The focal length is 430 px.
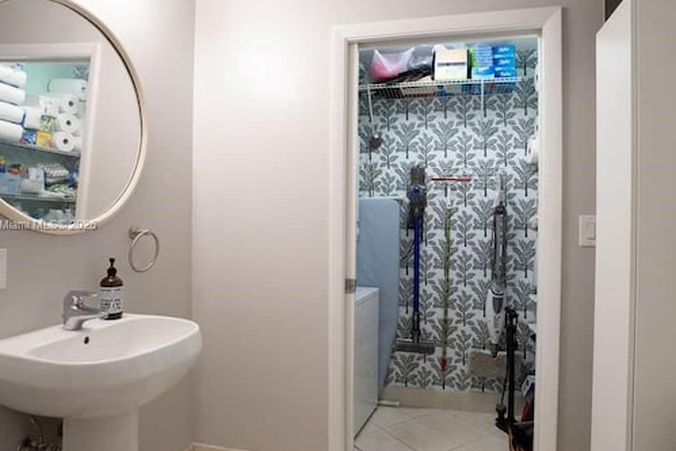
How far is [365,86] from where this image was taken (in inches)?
109

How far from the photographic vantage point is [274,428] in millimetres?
2044

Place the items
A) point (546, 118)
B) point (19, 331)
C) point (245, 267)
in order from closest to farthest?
1. point (19, 331)
2. point (546, 118)
3. point (245, 267)

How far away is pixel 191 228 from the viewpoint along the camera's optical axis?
2.16m

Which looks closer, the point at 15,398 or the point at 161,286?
the point at 15,398

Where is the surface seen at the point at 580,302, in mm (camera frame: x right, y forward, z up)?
(1002, 1726, -319)

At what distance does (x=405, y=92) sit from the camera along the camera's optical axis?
2827mm

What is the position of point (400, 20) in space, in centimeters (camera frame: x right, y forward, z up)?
(28, 189, 91)

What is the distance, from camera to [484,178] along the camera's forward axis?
290cm

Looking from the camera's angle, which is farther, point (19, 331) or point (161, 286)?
point (161, 286)

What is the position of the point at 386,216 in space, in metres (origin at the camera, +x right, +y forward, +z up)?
(0.35, 3.03, 0.07)

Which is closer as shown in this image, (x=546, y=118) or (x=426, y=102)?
(x=546, y=118)

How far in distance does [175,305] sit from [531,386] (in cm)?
201

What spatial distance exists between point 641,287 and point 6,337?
72.1 inches

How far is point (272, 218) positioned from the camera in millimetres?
2046

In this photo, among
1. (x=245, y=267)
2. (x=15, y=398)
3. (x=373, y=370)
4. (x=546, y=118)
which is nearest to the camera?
(x=15, y=398)

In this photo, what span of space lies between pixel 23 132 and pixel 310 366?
142cm

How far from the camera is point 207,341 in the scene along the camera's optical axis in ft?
7.02

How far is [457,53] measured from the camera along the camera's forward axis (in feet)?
8.29

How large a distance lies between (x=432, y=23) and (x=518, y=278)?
70.4 inches

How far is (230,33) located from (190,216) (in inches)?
36.2

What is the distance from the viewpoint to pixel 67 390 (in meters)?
1.07

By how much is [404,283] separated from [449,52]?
1568mm
